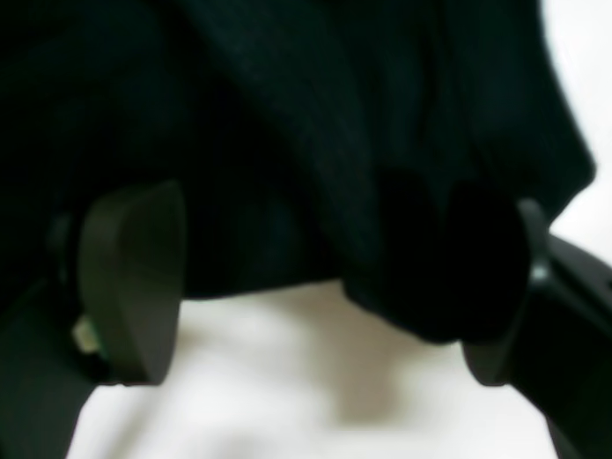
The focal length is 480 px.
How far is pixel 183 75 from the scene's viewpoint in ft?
0.38

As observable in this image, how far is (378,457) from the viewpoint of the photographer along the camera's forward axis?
0.16 metres

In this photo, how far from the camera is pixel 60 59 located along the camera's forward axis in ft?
0.37

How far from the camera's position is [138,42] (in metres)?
0.12

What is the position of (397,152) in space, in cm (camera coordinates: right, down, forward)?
(2.3, -1.9, 12.4)

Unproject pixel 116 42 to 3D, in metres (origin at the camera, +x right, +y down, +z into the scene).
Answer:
(-0.044, -0.044, 0.114)

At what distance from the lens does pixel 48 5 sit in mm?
111

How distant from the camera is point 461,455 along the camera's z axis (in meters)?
0.16

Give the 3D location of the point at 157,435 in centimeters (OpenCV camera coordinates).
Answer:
(-4.8, 6.7, 15.5)

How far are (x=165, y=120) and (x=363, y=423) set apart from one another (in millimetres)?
110

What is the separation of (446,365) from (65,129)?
12.8 cm

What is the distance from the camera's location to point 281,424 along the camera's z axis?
0.15 m

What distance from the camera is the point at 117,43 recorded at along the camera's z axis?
11.4 centimetres

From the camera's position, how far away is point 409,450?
15.6cm

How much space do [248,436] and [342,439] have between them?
31 millimetres
